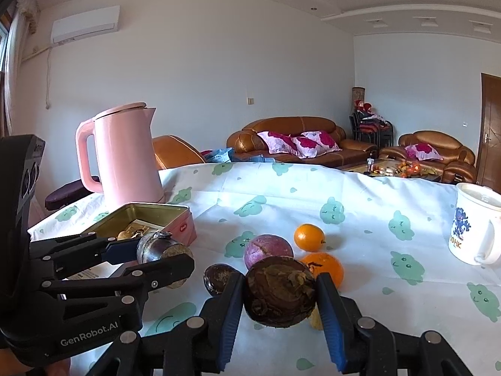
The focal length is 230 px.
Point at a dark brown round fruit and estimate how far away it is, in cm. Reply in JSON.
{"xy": [278, 293], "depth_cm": 10.6}
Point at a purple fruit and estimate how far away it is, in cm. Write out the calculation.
Location: (260, 247)
Endpoints: (244, 254), (288, 243)
Size in the image = sqrt((288 - 244)^2 + (254 - 243)^2) = 45 px
Actual size ≈ 4.8 cm
Depth = focal length * actual size / size in the image = 230 * 4.8 / 45 = 24.5 cm
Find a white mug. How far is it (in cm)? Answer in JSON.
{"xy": [468, 239], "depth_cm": 23.4}
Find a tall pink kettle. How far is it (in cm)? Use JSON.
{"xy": [129, 175], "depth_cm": 37.8}
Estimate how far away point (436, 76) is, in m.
2.686
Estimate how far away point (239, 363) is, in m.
0.154
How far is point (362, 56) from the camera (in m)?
3.559
